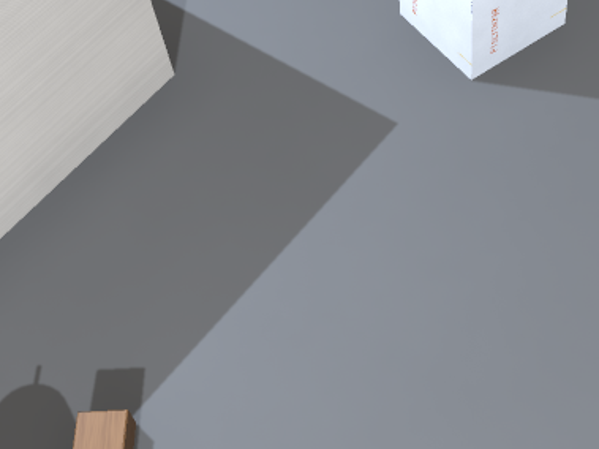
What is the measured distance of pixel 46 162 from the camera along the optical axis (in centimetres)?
59.7

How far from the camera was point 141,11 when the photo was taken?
59.9cm

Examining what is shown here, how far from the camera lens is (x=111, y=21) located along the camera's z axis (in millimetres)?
582

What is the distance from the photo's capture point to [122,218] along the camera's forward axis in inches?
23.45

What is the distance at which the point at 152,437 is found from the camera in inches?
20.49

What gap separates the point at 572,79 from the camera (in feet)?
2.01
